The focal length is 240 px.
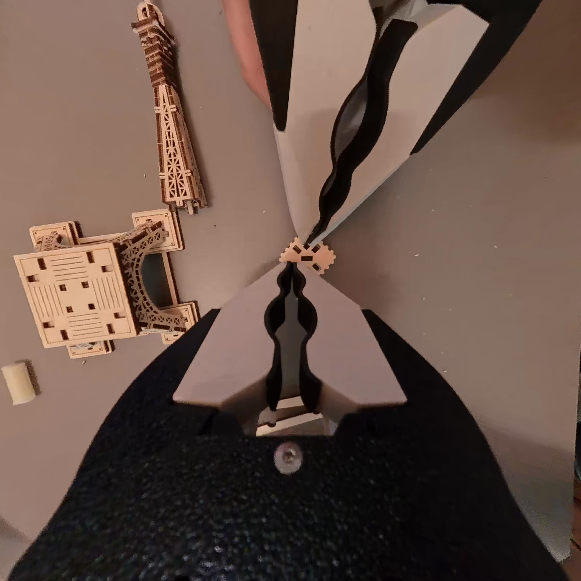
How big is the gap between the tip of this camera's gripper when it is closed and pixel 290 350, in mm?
59

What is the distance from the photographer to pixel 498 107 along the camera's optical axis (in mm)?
150

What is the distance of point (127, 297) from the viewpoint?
0.393 ft

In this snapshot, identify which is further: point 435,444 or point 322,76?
point 322,76

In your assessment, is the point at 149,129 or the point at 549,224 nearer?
the point at 149,129

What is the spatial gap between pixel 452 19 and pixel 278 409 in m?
0.206

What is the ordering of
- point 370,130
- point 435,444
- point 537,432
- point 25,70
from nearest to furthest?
point 435,444
point 370,130
point 25,70
point 537,432

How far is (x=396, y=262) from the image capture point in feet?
0.536

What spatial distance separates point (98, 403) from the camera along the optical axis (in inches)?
6.59

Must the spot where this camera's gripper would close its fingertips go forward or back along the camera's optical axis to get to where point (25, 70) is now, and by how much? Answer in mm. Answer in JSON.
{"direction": "back", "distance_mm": 20}

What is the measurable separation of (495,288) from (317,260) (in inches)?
5.07

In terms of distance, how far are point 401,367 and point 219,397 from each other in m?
0.054

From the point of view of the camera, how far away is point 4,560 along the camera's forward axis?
0.602 ft

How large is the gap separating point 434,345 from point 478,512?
5.86 inches

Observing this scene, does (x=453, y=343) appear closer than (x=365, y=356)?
No

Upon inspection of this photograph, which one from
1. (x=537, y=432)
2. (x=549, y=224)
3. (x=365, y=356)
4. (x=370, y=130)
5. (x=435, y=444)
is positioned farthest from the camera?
(x=537, y=432)

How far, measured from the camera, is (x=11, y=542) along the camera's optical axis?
7.13 inches

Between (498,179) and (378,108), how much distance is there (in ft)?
0.389

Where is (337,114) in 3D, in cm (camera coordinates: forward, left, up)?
(8.8, -1.7, 6.4)

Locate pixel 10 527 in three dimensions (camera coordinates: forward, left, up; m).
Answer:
(0.179, 0.206, -0.174)

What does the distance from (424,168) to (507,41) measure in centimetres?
7.5

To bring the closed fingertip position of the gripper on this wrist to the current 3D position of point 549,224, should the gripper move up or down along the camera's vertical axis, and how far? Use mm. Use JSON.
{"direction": "up", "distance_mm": 30}

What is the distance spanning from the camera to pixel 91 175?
0.471 ft

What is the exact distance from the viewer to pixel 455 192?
0.158m

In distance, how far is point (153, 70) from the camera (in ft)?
0.415

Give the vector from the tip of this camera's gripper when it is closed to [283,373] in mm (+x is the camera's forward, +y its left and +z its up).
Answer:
(20, 5, -73)

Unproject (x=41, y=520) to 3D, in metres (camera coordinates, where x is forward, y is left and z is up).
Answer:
(0.180, 0.183, -0.169)
